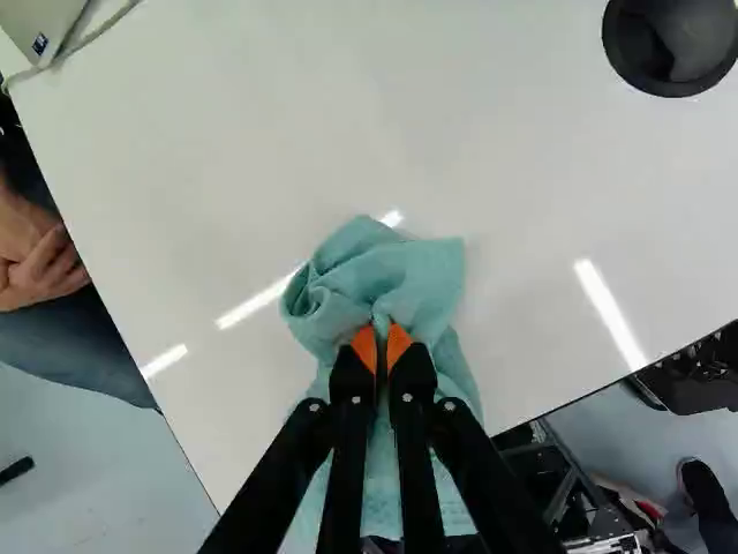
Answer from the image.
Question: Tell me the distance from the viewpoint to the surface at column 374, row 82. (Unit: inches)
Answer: 8.2 in.

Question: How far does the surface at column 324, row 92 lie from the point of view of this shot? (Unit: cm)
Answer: 21.5 cm.

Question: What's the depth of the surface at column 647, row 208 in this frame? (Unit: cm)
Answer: 17.9 cm.

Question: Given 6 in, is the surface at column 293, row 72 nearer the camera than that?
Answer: Nope.

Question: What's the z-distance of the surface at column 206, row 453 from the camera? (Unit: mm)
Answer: 253 mm.

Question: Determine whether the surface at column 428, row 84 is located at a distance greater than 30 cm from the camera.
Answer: Nope.

